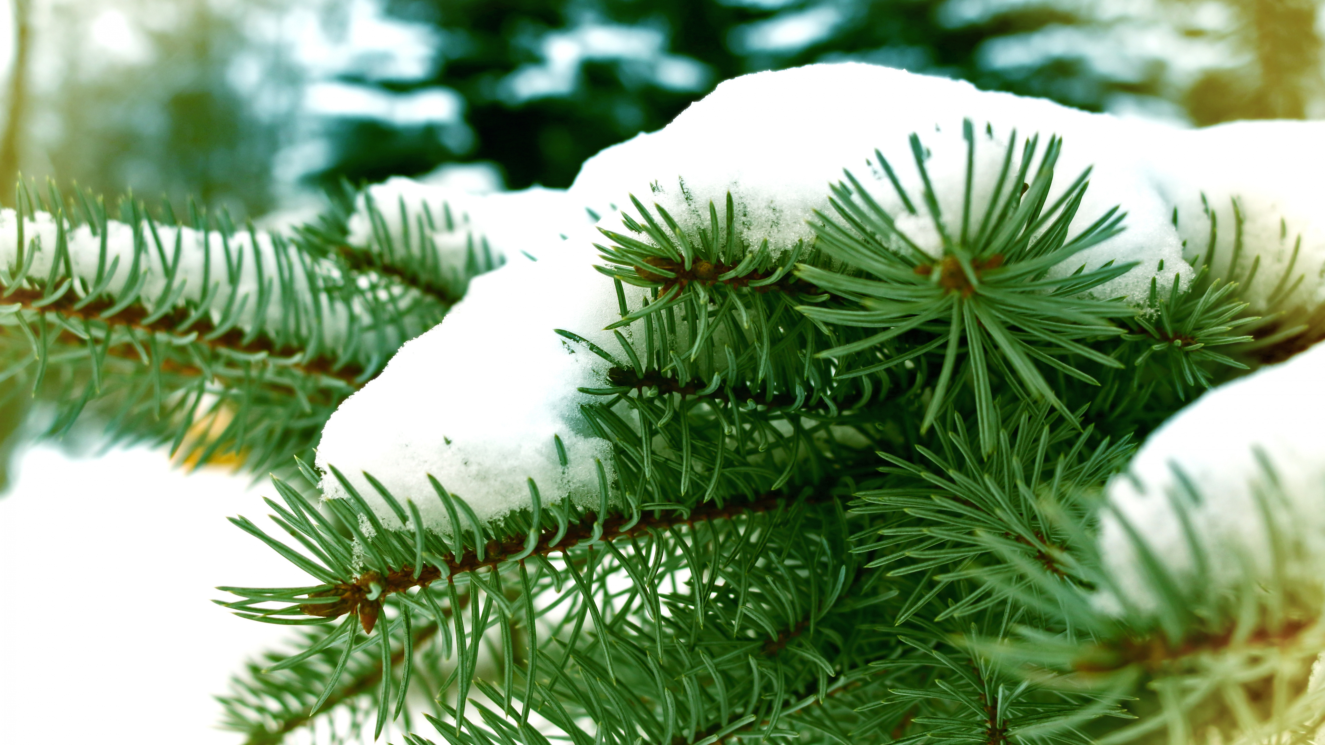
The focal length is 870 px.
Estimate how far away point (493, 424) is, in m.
0.143
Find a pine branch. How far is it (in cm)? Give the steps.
Pixel: (514, 549)
Edge pixels: (300, 609), (824, 493)
Apparent size = √((824 − 300)² + (609 − 493)²) = 537 px
Real size ≈ 8.8 cm
Depth = focal length × real size / apparent size = 870 × 8.8 / 537 = 14.3 cm
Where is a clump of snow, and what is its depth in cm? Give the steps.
Pixel: (851, 137)
Edge pixels: (591, 158), (1153, 185)
Apparent size = √((1153 − 591)² + (185 − 158)²) = 563 px
Real size ≈ 9.7 cm
Depth = focal length × real size / apparent size = 870 × 9.7 / 563 = 15.0 cm
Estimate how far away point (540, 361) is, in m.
0.151
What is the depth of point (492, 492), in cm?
14.1
